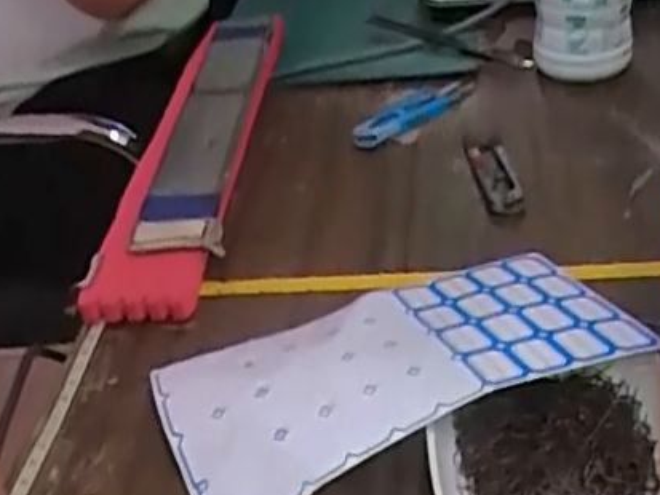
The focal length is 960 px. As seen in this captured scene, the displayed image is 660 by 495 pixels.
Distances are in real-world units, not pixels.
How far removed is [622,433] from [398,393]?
8.9 centimetres

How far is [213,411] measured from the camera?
0.41 meters

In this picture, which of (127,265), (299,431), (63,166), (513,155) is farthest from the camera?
(63,166)

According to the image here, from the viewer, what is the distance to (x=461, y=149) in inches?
23.06

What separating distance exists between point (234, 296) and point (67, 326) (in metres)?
0.49

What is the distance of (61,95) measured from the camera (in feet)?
2.79

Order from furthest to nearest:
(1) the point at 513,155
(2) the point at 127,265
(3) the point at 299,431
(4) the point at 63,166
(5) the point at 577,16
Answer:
1. (4) the point at 63,166
2. (5) the point at 577,16
3. (1) the point at 513,155
4. (2) the point at 127,265
5. (3) the point at 299,431

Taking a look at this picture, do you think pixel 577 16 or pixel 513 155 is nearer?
pixel 513 155

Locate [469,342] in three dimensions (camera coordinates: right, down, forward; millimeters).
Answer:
(59, 40, 404)

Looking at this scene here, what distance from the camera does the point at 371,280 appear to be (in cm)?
48.6

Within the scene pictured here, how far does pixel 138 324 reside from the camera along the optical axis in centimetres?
48.1

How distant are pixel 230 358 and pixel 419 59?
13.87 inches

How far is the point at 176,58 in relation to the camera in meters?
0.86

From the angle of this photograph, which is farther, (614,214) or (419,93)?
(419,93)

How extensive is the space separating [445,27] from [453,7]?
21mm

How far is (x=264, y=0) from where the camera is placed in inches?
34.46

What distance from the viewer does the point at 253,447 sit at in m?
0.38

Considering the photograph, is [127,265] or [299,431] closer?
[299,431]

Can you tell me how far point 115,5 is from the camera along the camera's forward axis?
66.4cm

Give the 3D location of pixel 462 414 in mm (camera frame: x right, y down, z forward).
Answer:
(53, 66, 379)

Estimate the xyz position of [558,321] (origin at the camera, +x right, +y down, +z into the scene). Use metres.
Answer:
(0.099, 0.032, 0.413)

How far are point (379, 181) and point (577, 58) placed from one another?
0.18 m
